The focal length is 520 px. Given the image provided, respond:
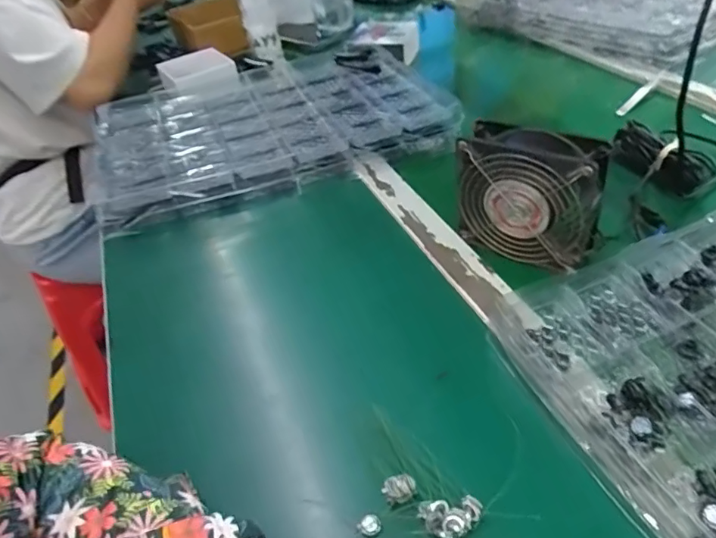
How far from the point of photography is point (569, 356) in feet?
1.20

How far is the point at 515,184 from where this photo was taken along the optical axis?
0.44 m

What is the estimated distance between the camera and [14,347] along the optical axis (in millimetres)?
1714

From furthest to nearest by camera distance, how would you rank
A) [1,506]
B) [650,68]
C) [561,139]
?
[650,68], [561,139], [1,506]

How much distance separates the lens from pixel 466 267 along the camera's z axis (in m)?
0.48

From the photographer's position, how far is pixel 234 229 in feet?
2.00

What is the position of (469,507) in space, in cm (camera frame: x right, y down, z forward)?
(6.7, 14.3, 31.1)

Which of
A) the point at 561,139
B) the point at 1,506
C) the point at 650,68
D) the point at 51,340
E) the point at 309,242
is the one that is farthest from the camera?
the point at 51,340

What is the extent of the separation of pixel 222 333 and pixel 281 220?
0.20m

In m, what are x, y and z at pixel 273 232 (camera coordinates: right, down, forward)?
(-0.101, -0.044, 0.619)

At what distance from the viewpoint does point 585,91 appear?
0.92m

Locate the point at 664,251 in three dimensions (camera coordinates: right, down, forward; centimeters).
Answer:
(26.3, -1.5, 44.4)

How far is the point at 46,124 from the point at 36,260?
0.27 meters

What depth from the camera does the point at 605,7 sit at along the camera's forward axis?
87.4cm

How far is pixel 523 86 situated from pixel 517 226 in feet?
2.20

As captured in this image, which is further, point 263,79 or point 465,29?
point 465,29

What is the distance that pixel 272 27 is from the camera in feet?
3.21

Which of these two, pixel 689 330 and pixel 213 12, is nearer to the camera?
pixel 689 330

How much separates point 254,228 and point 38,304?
1.40 m

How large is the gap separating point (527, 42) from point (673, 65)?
0.937ft

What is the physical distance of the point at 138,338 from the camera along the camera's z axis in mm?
681

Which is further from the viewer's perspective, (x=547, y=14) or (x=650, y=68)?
(x=547, y=14)

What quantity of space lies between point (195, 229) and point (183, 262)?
0.173 ft
